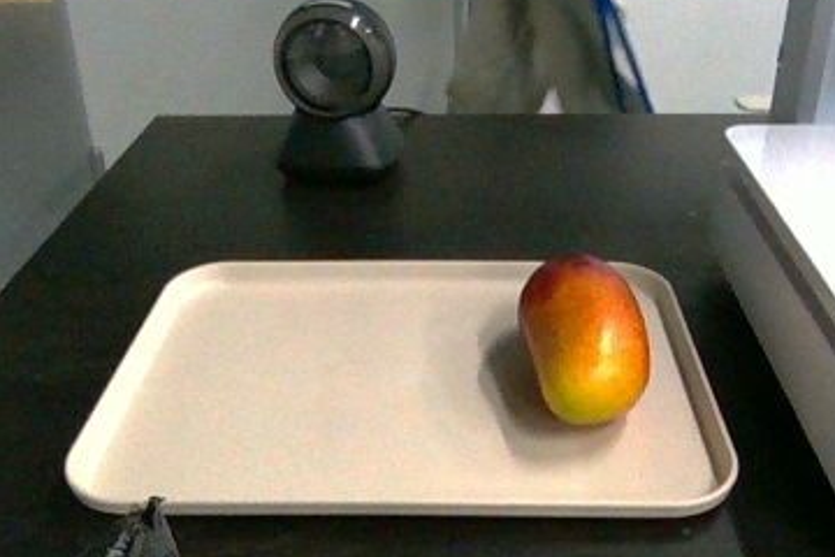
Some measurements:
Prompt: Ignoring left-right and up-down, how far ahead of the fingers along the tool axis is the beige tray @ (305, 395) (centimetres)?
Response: Approximately 32.3cm

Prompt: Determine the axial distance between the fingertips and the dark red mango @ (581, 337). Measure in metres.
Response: Approximately 0.299m

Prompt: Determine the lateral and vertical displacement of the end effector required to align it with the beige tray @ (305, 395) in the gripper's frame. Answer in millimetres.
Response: Left 89mm, then down 211mm

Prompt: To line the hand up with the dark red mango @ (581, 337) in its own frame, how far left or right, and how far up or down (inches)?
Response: Right 1.9in, then down 6.3in

